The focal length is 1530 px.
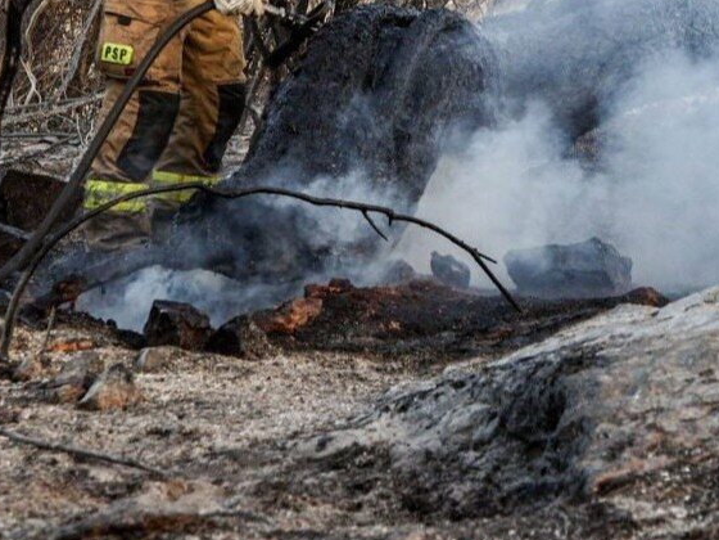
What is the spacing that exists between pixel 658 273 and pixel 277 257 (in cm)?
151

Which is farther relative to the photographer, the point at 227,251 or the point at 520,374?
the point at 227,251

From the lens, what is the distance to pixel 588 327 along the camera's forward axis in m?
3.64

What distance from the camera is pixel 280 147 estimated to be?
5692mm

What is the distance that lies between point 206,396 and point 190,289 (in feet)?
4.97

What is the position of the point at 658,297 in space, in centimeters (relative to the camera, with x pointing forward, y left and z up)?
(444, -87, -8)

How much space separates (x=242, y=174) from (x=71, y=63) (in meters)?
3.28

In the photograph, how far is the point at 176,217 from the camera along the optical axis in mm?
5470

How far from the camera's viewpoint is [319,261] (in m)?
5.36

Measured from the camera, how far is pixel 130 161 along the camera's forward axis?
5.41 m

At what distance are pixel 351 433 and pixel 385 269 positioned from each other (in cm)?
223

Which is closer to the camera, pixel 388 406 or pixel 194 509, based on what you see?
pixel 194 509

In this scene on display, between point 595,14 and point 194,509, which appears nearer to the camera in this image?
point 194,509

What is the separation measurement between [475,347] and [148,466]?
4.78 ft

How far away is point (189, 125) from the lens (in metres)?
5.63

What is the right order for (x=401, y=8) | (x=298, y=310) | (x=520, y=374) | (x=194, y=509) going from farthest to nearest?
(x=401, y=8), (x=298, y=310), (x=520, y=374), (x=194, y=509)

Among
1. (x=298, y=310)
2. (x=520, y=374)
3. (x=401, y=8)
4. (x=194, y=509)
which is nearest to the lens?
(x=194, y=509)

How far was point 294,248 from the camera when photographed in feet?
17.6

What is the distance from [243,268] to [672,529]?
10.4 ft

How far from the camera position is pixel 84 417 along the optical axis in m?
3.46

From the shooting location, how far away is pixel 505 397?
3095 millimetres

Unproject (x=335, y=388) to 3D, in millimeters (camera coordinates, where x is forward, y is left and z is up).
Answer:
(3772, 53, -287)

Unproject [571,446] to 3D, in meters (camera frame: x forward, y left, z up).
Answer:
(2.78, -0.39, -0.32)
